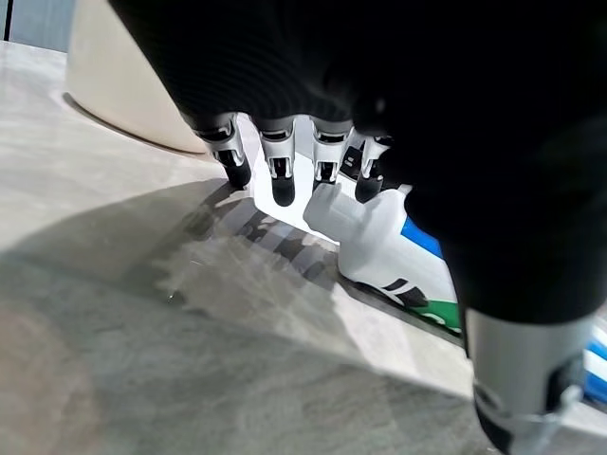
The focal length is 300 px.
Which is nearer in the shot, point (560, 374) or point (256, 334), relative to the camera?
point (560, 374)

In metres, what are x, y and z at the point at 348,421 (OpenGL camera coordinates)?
(0.013, -0.058, -0.099)

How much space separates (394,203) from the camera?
146 millimetres

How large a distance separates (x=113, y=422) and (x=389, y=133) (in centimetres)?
8.4

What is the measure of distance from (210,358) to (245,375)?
0.012 meters

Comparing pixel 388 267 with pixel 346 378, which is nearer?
pixel 346 378

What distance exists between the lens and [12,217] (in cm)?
8.8

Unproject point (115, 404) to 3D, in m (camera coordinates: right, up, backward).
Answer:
(-0.043, -0.036, -0.067)

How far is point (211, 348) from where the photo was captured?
9.6cm

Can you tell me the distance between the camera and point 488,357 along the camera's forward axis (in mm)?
72

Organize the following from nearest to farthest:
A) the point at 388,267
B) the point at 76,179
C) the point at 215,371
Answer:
the point at 215,371
the point at 76,179
the point at 388,267

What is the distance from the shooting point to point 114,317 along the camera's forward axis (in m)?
0.086

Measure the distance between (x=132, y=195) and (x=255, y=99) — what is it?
0.255 feet

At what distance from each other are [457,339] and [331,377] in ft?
0.315

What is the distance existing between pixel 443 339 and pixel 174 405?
0.138m

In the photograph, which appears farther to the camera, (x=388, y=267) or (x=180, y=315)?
(x=388, y=267)

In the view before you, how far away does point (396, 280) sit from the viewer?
15.3 centimetres

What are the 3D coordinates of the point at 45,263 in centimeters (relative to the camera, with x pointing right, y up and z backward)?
(-7.3, -0.5, -8.2)

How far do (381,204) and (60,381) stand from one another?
0.437 feet

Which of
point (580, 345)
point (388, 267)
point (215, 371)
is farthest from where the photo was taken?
point (388, 267)

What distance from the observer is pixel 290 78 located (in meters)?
0.068

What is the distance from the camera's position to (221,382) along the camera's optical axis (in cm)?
8.5

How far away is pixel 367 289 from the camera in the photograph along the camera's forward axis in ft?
0.535
